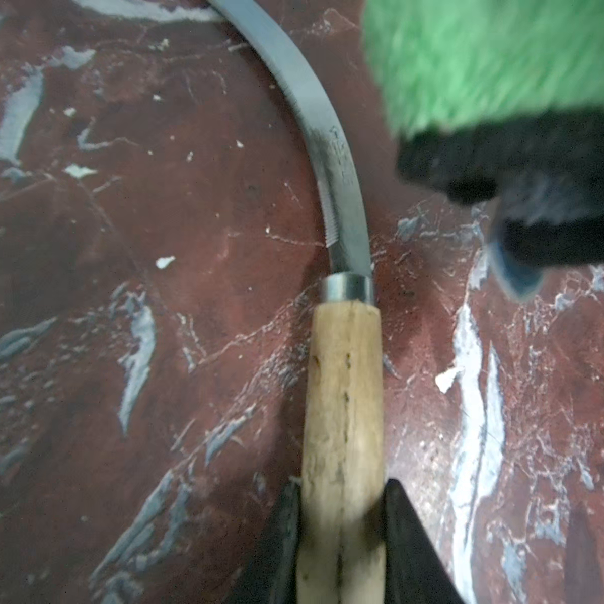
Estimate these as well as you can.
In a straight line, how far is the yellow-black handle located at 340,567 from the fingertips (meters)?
0.020m
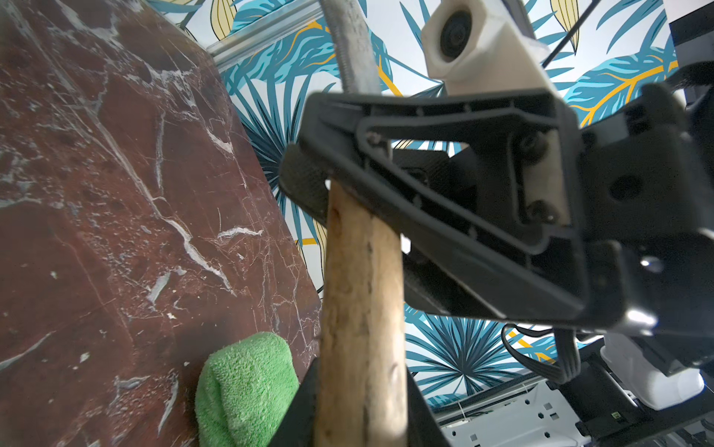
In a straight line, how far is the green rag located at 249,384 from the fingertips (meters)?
0.155m
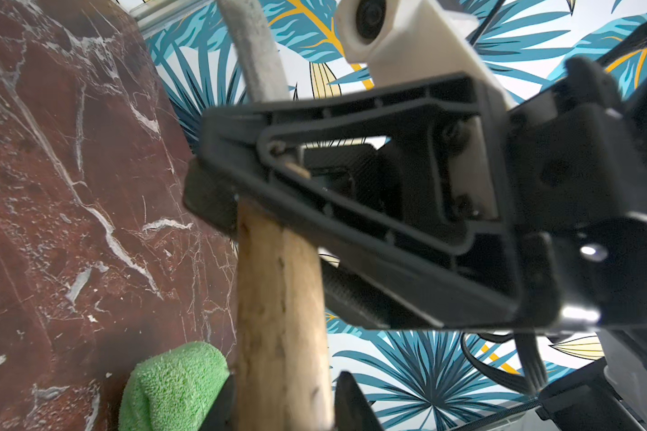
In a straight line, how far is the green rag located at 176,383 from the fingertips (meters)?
0.152m
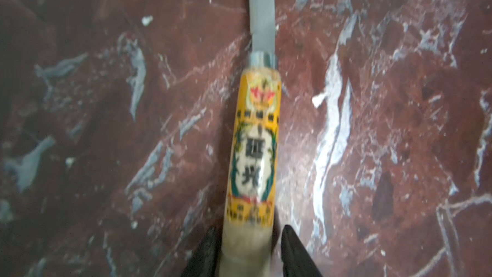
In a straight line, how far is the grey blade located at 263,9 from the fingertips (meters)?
0.113m
